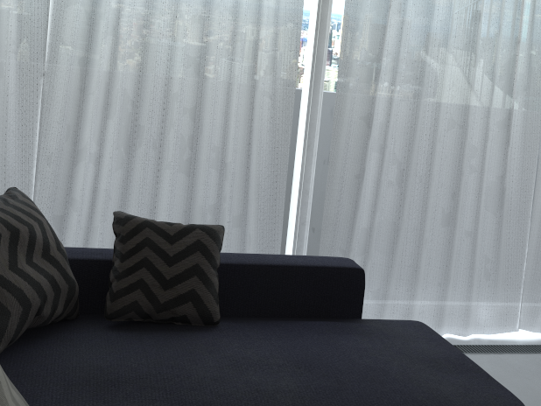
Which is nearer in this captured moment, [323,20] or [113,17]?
[113,17]

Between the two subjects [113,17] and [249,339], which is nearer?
[249,339]

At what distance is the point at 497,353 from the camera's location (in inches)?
148

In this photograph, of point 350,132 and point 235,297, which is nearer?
point 235,297

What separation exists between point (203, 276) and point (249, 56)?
1148 millimetres

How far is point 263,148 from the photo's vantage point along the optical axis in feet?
11.8

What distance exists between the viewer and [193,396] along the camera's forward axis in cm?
221

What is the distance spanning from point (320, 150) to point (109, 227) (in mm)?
1078

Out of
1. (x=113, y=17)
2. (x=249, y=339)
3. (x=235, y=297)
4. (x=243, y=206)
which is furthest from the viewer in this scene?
(x=243, y=206)

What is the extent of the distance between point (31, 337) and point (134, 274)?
385 mm

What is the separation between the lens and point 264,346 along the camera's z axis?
8.52ft

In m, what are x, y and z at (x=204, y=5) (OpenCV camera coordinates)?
(-0.29, -0.87, 3.35)

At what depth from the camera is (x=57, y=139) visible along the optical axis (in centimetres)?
339

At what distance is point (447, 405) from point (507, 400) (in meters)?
0.23

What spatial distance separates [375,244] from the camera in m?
3.78

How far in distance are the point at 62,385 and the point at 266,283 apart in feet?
3.25

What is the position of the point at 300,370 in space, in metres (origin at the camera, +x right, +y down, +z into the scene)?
(0.09, 0.51, 2.45)

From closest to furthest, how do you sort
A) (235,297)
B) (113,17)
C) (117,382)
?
1. (117,382)
2. (235,297)
3. (113,17)

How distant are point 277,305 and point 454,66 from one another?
5.00 feet

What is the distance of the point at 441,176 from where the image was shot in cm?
379

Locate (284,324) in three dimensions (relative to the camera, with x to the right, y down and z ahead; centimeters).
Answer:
(5, 44, 289)

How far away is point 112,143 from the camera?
3.45 meters

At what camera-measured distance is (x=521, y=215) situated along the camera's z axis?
3.90 m
